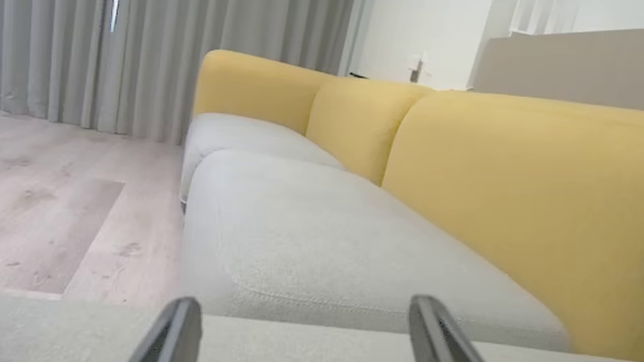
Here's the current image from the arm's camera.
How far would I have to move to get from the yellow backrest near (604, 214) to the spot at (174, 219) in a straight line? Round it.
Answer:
About 151 cm, straight-line.
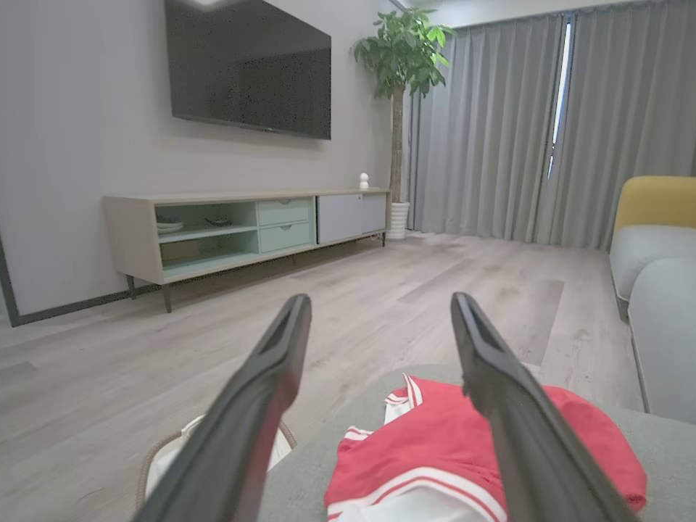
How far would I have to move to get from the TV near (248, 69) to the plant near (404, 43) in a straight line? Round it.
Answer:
About 140 cm, straight-line.
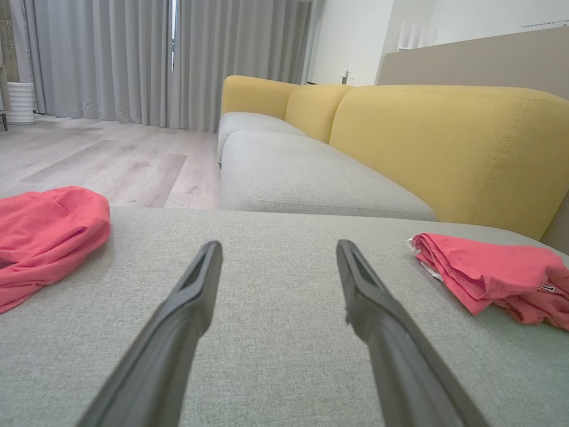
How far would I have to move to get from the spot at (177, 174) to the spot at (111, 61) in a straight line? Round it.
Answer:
About 223 cm, straight-line.
